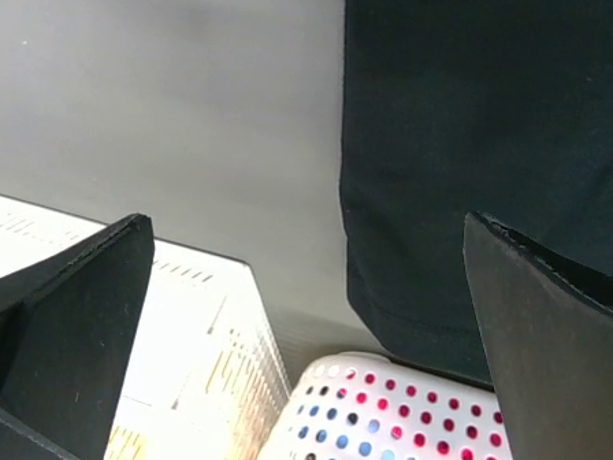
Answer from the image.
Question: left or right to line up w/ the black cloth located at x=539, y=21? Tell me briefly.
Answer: My answer: right.

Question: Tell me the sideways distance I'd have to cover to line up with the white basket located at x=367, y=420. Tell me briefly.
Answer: Best guess: 1.3 inches to the right.

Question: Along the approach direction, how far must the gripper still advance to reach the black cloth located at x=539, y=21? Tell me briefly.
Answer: Around 1.0 inches forward.

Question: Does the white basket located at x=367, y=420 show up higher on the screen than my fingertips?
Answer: No.

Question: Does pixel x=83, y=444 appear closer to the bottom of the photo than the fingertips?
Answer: Yes.

